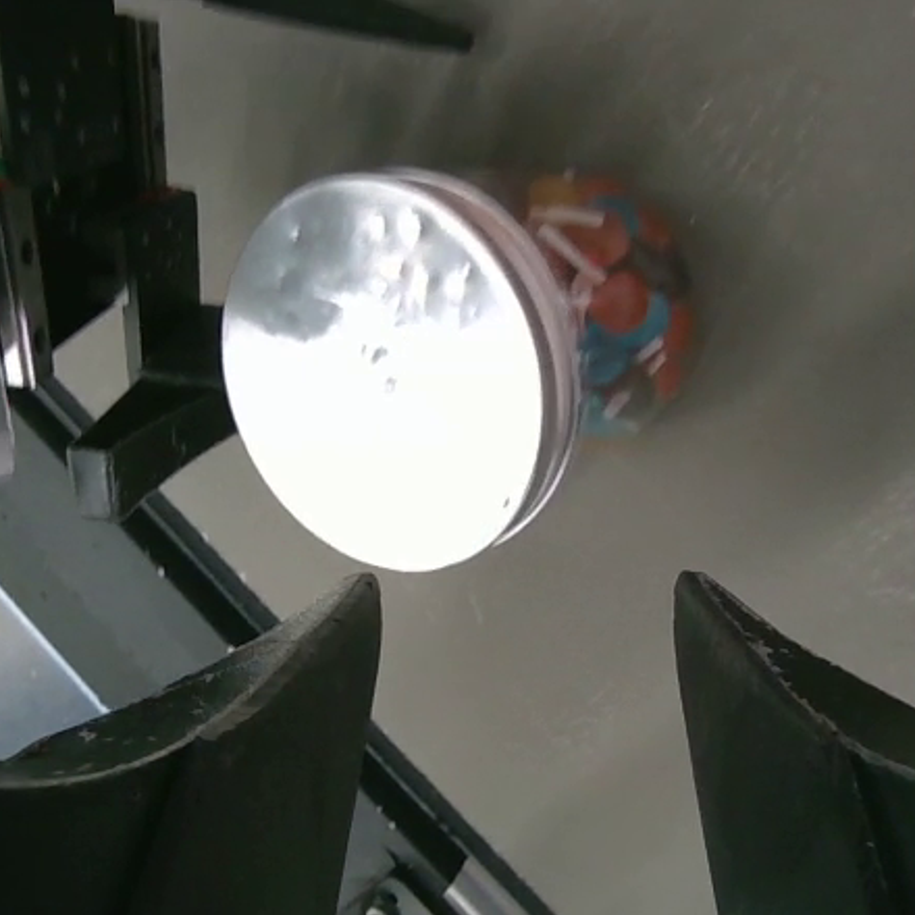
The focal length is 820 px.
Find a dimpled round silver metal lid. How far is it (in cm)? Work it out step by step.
Location: (383, 364)
Opposite edges: (308, 188), (458, 563)
Size in the image = √((458 - 308)² + (563 - 188)²) = 404 px
Physical size ≈ 8.4 cm
Depth = focal length × physical size / size in the image = 820 × 8.4 / 404 = 17.0 cm
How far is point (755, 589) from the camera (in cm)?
25.8
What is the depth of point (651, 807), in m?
0.31
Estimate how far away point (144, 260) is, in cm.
21.8
